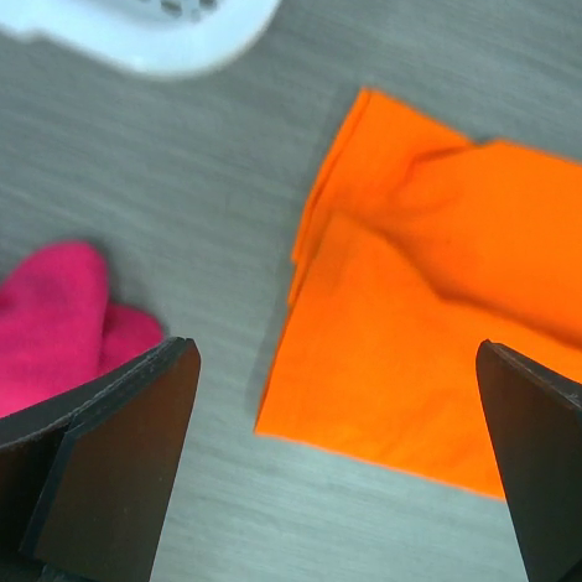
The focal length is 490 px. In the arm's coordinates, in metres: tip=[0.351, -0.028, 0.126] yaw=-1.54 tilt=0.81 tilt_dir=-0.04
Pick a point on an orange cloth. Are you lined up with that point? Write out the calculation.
Orange cloth: pixel (441, 242)
Spot straight below the gripper: (325, 315)
Offset right in the image ~ 0.058 m
Offset up in the image ~ 0.035 m
Image right, in the arm's axes = (cos(yaw), sin(yaw)) = (cos(-1.54), sin(-1.54)) = (0.031, -1.000)
Image up, in the arm's axes = (-sin(yaw), cos(yaw)) = (1.000, 0.031)
Move = offset right * image right + offset up * image up = 0.058 * (0.031, -1.000) + 0.035 * (1.000, 0.031) = (0.037, -0.057) m
New position = tip + move = (0.351, -0.028) + (0.037, -0.057) = (0.388, -0.085) m
Distance to move = sqrt(0.037**2 + (-0.057)**2) = 0.068 m
Lined up (within 0.02 m)? 0.068 >= 0.02, so no
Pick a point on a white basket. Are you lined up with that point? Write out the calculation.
White basket: pixel (150, 34)
Spot straight below the gripper: (325, 315)
Offset right in the image ~ -0.055 m
Offset up in the image ~ 0.094 m
Image right, in the arm's axes = (cos(yaw), sin(yaw)) = (cos(-1.54), sin(-1.54)) = (0.031, -1.000)
Image up, in the arm's axes = (-sin(yaw), cos(yaw)) = (1.000, 0.031)
Move = offset right * image right + offset up * image up = -0.055 * (0.031, -1.000) + 0.094 * (1.000, 0.031) = (0.092, 0.058) m
New position = tip + move = (0.351, -0.028) + (0.092, 0.058) = (0.443, 0.030) m
Distance to move = sqrt(0.092**2 + 0.058**2) = 0.109 m
Lined up (within 0.02 m)? 0.109 >= 0.02, so no
